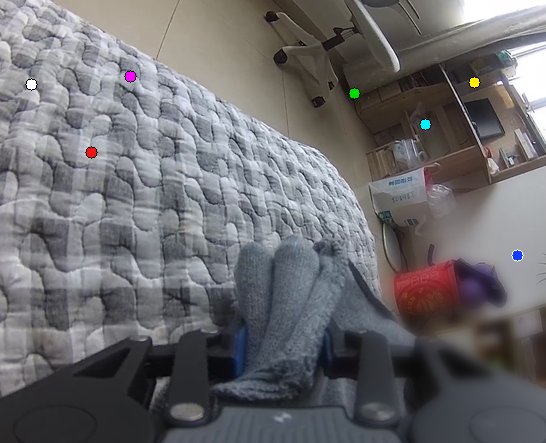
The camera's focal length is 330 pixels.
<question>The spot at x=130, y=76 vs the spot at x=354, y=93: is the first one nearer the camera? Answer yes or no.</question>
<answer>Yes.</answer>
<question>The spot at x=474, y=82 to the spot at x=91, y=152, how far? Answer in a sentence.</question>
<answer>distance from the spot at x=474, y=82 to the spot at x=91, y=152 is roughly 253.3cm</answer>
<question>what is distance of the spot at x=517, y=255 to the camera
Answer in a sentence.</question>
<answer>In this image, the depth of the spot at x=517, y=255 is roughly 137.7cm.</answer>
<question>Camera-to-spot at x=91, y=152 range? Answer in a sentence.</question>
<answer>The spot at x=91, y=152 appears at a camera distance of 13.9cm.</answer>
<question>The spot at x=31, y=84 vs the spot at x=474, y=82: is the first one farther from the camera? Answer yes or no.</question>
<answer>No.</answer>
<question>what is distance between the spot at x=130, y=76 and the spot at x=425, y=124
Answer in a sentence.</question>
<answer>The spot at x=130, y=76 and the spot at x=425, y=124 sit about 221.7cm from each other.</answer>
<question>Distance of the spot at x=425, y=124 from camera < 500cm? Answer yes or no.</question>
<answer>Yes.</answer>
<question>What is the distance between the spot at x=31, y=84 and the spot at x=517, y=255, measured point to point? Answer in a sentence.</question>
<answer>The Euclidean distance from the spot at x=31, y=84 to the spot at x=517, y=255 measures 191.5cm.</answer>
